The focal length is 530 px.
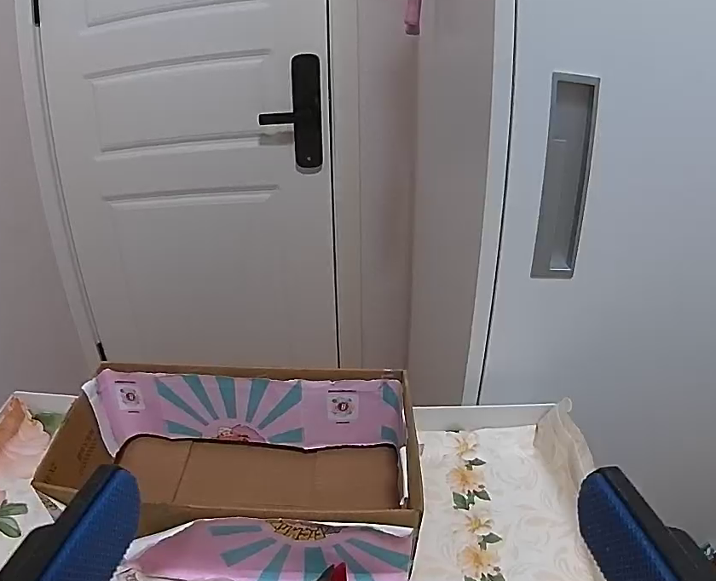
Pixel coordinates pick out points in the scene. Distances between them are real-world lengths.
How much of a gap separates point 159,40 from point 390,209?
708 millimetres

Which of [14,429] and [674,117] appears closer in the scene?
[674,117]

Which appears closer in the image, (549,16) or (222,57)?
(549,16)

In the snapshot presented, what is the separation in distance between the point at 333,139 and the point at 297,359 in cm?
64.7

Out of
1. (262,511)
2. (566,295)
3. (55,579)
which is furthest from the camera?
(566,295)

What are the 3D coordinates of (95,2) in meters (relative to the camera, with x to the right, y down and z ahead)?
(-0.637, -0.717, 1.023)

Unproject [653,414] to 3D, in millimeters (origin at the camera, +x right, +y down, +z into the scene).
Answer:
(383, 155, 588)

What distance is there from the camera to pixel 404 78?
113.2cm

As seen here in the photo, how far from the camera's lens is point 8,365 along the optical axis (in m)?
1.10

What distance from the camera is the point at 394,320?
143.9cm

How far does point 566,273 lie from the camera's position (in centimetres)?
49.2

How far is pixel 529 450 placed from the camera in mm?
516

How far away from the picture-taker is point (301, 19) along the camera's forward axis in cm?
106.8

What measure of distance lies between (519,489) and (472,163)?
328mm

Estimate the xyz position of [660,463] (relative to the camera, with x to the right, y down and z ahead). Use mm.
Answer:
(438, 244, 636)

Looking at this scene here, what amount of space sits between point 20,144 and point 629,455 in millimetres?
1471

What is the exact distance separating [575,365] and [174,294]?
1144mm

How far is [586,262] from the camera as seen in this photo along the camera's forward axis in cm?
48.7

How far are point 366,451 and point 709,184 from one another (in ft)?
1.49

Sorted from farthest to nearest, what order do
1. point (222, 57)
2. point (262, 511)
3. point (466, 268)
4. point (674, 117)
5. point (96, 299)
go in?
point (96, 299) > point (222, 57) > point (466, 268) > point (674, 117) > point (262, 511)

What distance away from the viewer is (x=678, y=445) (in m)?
0.62

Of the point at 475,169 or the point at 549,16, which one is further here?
the point at 475,169

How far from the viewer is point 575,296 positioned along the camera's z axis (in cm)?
50.4
